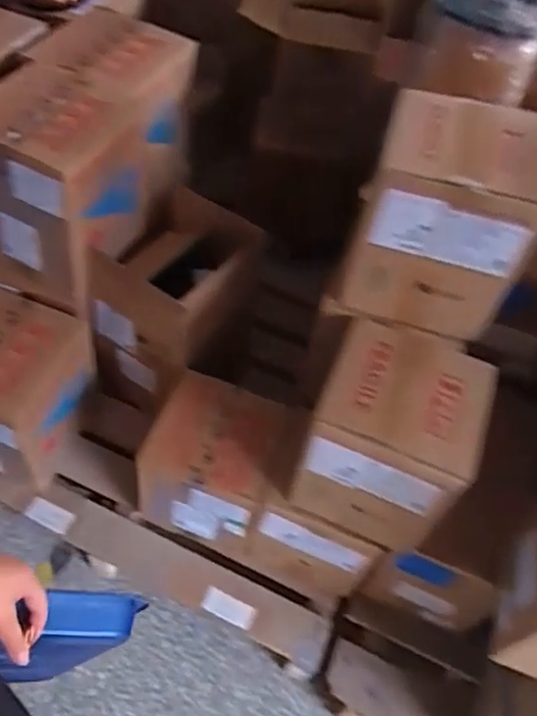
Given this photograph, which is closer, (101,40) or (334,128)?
(101,40)

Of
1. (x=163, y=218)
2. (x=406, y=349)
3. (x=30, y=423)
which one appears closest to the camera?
(x=406, y=349)

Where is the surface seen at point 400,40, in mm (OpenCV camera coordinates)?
(263, -643, 1304)

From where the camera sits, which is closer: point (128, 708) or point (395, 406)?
point (395, 406)

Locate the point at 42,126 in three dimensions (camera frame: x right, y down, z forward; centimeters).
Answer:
(-36.0, -36.8, 95.8)

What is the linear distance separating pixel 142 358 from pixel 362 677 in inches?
26.72

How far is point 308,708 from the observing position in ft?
3.730

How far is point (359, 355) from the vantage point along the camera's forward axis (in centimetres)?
89.6

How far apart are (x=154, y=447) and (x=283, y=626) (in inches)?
15.09

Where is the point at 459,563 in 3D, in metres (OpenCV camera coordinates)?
(0.282, 0.309, 0.980)

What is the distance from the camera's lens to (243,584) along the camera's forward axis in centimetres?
112.6

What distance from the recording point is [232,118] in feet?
5.513

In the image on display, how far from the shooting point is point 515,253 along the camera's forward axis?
0.802 meters

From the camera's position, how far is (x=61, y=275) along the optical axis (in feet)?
3.498

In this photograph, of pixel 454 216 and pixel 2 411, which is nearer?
pixel 454 216

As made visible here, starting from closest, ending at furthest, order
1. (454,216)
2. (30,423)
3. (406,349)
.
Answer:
(454,216) < (406,349) < (30,423)

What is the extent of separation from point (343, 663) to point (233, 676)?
20.8 cm

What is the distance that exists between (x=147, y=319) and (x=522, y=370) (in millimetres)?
649

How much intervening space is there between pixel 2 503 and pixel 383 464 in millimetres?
762

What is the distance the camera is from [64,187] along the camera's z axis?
0.903 meters

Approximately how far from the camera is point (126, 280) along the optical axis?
1049mm

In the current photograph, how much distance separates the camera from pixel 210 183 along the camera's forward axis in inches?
71.59

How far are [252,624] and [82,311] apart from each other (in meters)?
0.635
